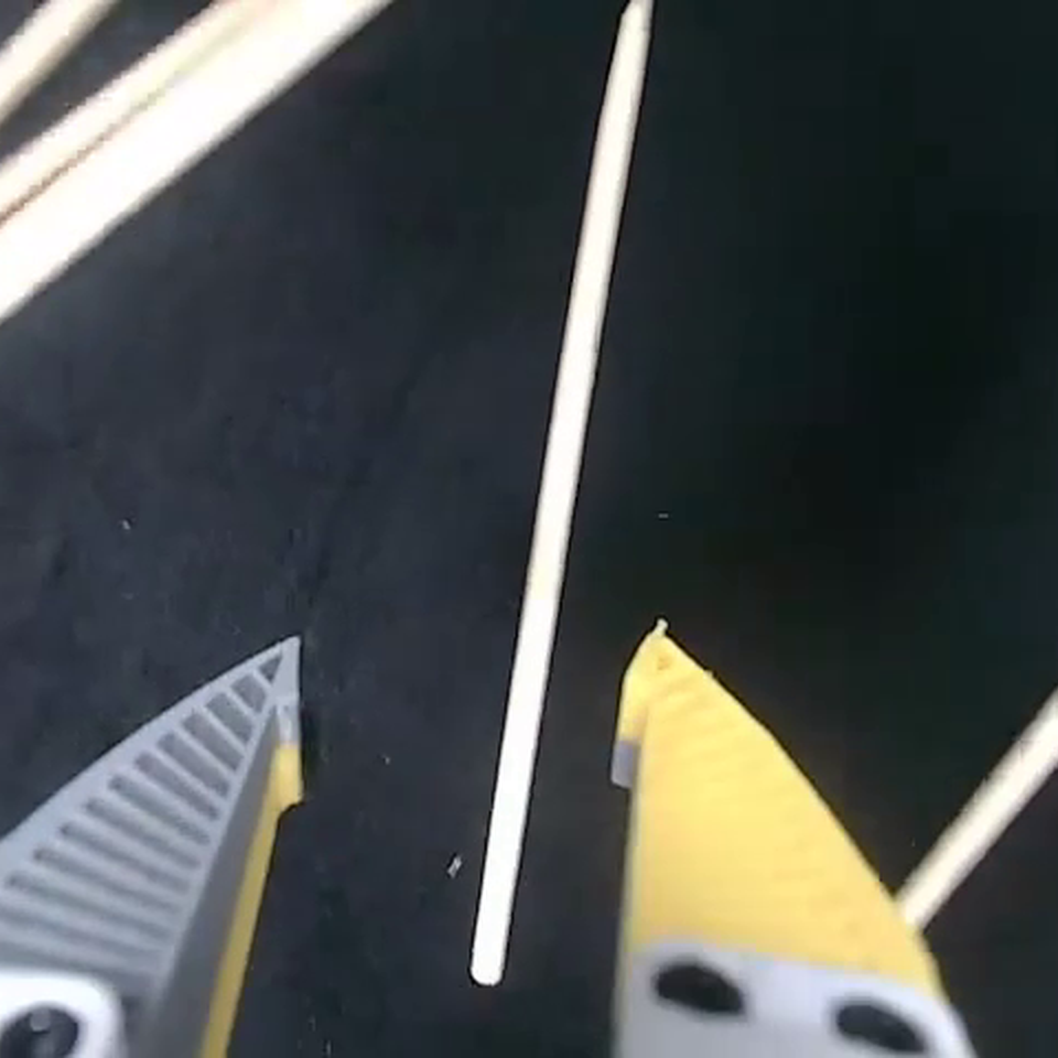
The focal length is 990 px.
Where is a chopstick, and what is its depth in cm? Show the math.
Pixel: (241, 78)
Endpoints: (79, 164), (124, 219)
Span in the image = sqrt((124 - 79)^2 + (219 - 164)^2) = 71 px
Physical span ≈ 1.2 cm
Distance = focal length * physical span / span in the image = 990 * 1.2 / 71 = 16.7 cm
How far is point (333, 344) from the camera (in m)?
0.186
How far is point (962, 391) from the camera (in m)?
0.204
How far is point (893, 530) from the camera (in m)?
0.204
